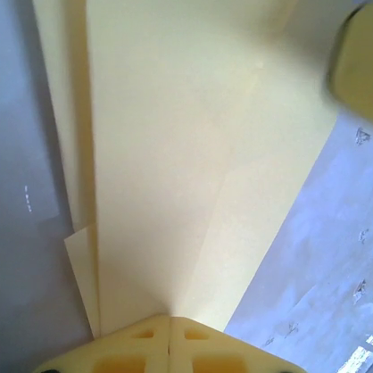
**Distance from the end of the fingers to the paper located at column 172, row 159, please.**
5 cm

